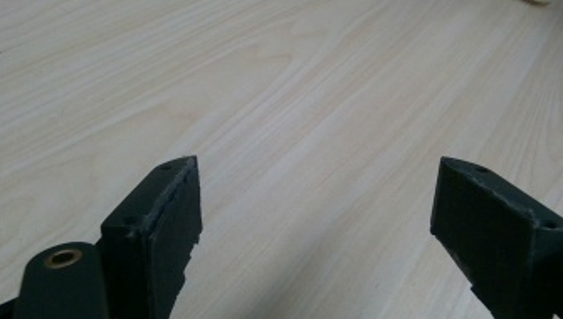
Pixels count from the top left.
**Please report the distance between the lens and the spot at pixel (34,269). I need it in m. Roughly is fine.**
0.06 m

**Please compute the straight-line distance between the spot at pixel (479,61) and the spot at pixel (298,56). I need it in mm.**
141 mm

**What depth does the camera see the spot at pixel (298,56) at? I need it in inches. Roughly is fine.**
9 in

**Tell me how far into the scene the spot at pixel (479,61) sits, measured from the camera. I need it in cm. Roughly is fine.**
27 cm

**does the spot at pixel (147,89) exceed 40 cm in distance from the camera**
no

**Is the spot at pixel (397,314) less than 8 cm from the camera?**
no

